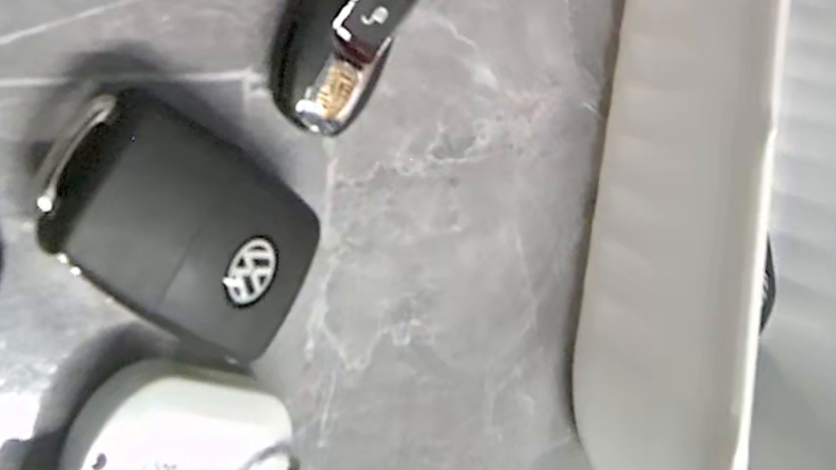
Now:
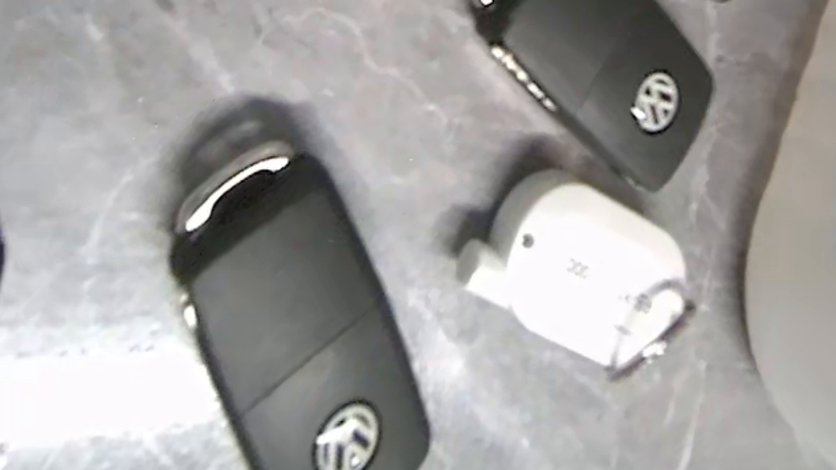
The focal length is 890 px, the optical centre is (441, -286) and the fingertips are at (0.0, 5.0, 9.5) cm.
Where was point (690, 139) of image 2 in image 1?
[296, 290]
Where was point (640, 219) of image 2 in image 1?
[241, 391]
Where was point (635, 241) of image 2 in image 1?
[232, 419]
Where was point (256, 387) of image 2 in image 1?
out of view
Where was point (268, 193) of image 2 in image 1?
out of view
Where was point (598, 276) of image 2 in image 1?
out of view
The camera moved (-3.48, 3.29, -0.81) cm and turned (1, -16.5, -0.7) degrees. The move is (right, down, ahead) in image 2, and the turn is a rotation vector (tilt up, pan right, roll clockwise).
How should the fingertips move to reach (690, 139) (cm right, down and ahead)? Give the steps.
In image 1: (296, 290)
Lens distortion: small
Without the rotation = (296, 290) rotated by (-1, 16.5, 0.7) degrees = (547, 308)
Disparity in y = 308 - 139 = 169 px
Pixels from centre = 308 - (-286) = 594 px
Depth = (focal length * move down - pixels from centre * move ahead) / disparity = (890 * 3.29 - 594 * (-0.81)) / 169 = (2928.1 - (-481.14)) / 169 = 3409.24 / 169 = 20.2 cm
Right of the camera: about 5.7 cm
Down from the camera: about 9.1 cm
Offset = (right, down, depth) - fingertips = (5.7, 9.1, 20.2) - (0.0, 5.0, 9.5) = (5.7, 4.1, 10.7) cm
Would closing now pinch that exact spot? no
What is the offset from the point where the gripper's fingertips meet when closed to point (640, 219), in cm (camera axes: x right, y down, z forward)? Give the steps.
In image 1: (241, 391)
Lens distortion: small
Without the rotation = (241, 391) rotated by (-1, 16.5, 0.7) degrees = (492, 398)
Disparity in y = 398 - 219 = 179 px
Pixels from centre = 398 - (-286) = 684 px
Depth = (focal length * move down - pixels from centre * move ahead) / disparity = (890 * 3.29 - 684 * (-0.81)) / 179 = (2928.1 - (-554.04)) / 179 = 3482.14 / 179 = 19.5 cm
Right of the camera: about 4.4 cm
Down from the camera: about 10.4 cm
Offset = (right, down, depth) - fingertips = (4.4, 10.4, 19.5) - (0.0, 5.0, 9.5) = (4.4, 5.4, 10.0) cm
Would closing now pinch that exact spot? no
